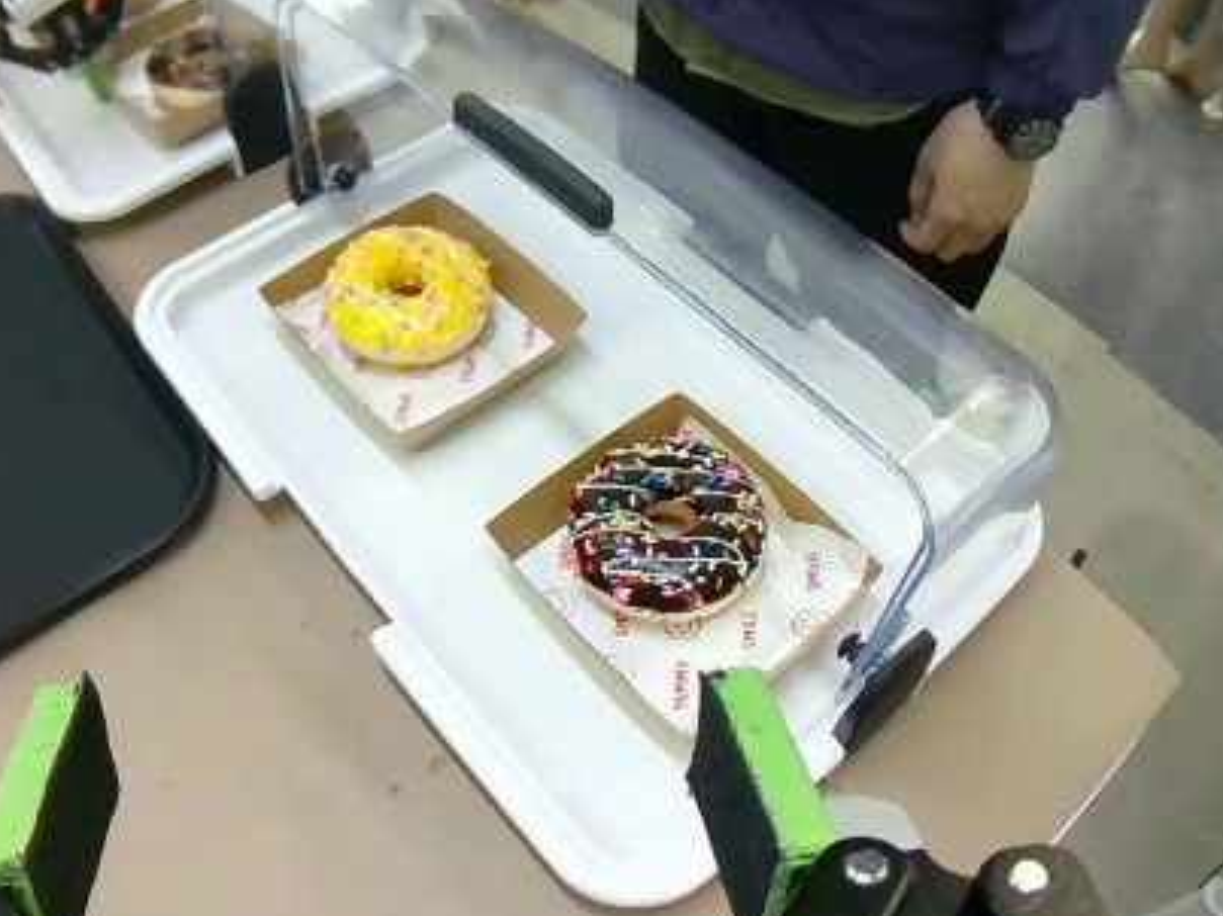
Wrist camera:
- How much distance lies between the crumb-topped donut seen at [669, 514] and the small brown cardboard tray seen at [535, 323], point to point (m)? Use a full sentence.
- The crumb-topped donut seen at [669, 514] and the small brown cardboard tray seen at [535, 323] are 0.161 m apart.
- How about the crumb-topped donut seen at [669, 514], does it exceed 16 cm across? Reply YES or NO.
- NO.
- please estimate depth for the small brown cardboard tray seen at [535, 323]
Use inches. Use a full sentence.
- From the viewpoint of this photo, the small brown cardboard tray seen at [535, 323] is 24.3 in away.
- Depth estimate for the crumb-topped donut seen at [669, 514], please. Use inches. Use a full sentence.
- From the lens, the crumb-topped donut seen at [669, 514] is about 19.5 in away.
